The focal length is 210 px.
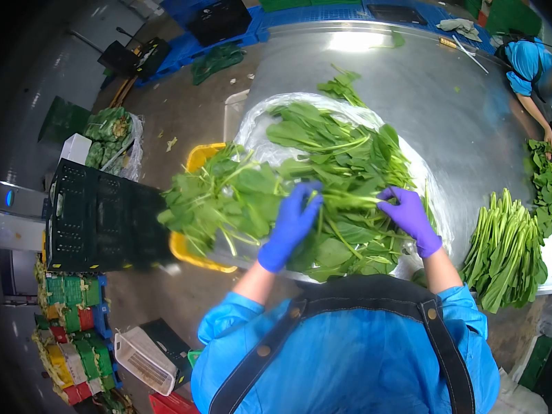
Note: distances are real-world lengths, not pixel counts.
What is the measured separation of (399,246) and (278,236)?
32.1cm

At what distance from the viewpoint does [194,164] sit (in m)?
1.007

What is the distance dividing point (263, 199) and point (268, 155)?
16.9 cm

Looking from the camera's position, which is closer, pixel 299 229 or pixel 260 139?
pixel 299 229

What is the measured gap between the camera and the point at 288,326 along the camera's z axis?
0.230 m

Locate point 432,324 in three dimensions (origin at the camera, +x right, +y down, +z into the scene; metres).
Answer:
(0.188, 0.140, 0.177)

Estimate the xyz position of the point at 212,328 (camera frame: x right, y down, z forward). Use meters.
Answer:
(-0.117, 0.213, 0.323)

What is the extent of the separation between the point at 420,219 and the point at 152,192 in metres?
1.658

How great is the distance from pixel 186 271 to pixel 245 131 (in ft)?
4.518

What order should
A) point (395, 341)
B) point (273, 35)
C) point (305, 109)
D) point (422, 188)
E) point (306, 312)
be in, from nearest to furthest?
1. point (395, 341)
2. point (306, 312)
3. point (422, 188)
4. point (305, 109)
5. point (273, 35)

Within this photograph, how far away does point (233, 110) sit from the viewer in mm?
1399

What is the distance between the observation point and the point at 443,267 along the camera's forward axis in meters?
0.278

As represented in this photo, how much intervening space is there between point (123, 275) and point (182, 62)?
8.128 ft

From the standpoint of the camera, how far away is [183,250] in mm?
963

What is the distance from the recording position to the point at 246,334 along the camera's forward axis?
0.218 metres

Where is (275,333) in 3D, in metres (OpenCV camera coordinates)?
(-0.003, 0.152, 0.224)

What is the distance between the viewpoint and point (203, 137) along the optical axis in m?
1.926

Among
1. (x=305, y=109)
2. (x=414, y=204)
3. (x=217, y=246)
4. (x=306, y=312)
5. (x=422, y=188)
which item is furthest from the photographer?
(x=217, y=246)

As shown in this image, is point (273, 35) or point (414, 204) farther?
point (273, 35)

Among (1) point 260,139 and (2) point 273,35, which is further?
(2) point 273,35

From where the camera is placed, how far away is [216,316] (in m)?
0.328

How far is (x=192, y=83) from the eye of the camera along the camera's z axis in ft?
5.605

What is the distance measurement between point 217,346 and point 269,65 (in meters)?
0.876
